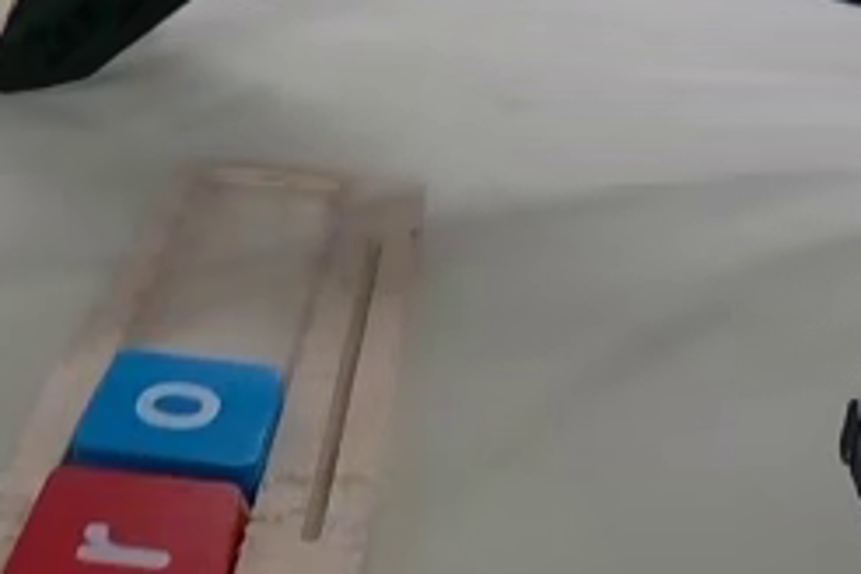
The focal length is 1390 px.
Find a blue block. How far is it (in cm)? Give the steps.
Pixel: (183, 414)
Endpoints: (91, 399), (270, 433)
Apparent size = √((270 − 91)² + (433 − 399)²) = 182 px
Physical size ≈ 3.5 cm
Distance = focal length × physical size / apparent size = 1390 × 3.5 / 182 = 26.7 cm
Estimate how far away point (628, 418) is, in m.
0.288
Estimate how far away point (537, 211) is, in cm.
36.8
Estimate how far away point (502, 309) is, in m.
0.322
